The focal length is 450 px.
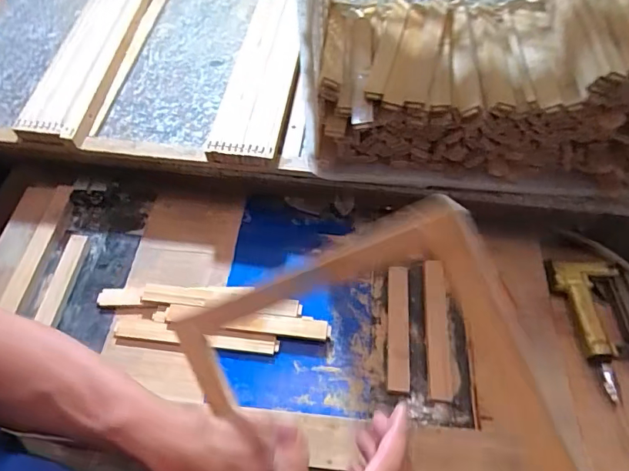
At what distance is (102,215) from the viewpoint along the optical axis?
803 millimetres

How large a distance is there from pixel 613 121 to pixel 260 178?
20.28 inches

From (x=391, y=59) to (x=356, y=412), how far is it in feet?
1.67

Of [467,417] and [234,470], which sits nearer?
[234,470]

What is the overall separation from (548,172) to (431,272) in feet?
0.77

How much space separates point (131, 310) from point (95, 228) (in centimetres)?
19.5

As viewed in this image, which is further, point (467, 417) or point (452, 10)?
point (452, 10)

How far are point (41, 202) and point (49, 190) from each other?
2.8cm

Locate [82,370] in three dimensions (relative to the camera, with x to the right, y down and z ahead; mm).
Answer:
(-195, 114, 378)

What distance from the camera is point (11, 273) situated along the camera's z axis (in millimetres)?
774

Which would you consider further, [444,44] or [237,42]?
[237,42]

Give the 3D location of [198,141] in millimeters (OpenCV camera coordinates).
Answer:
(-200, -163, 779)

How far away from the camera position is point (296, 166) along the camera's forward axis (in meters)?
0.71

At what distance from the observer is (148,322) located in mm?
690

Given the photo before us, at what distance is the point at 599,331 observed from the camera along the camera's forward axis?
0.69 m

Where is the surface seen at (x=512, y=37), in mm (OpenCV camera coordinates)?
(311, -312, 717)

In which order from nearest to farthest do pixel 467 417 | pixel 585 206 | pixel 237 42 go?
pixel 467 417
pixel 585 206
pixel 237 42

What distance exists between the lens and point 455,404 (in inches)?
25.02

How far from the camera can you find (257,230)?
2.660 feet

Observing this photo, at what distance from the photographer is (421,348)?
0.68 m

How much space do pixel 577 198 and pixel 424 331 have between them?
1.041ft

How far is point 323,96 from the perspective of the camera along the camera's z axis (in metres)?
0.64

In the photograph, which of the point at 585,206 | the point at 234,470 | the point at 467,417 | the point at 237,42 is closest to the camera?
the point at 234,470
